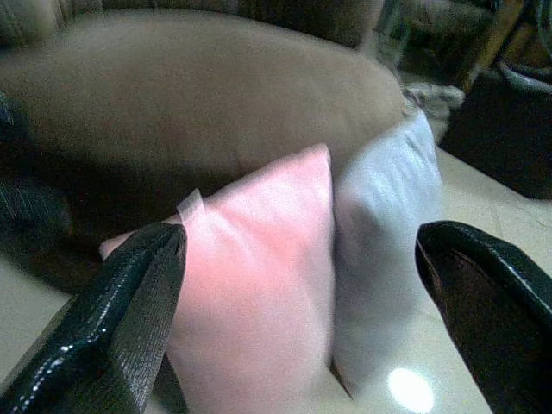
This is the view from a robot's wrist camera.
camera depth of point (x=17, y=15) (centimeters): 42.1
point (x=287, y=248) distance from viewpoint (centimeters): 35.7
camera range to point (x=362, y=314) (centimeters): 48.4
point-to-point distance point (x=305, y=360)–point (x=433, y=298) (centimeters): 35.9
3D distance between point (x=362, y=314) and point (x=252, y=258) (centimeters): 23.2
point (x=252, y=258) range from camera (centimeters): 33.1
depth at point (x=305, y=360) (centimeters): 42.0
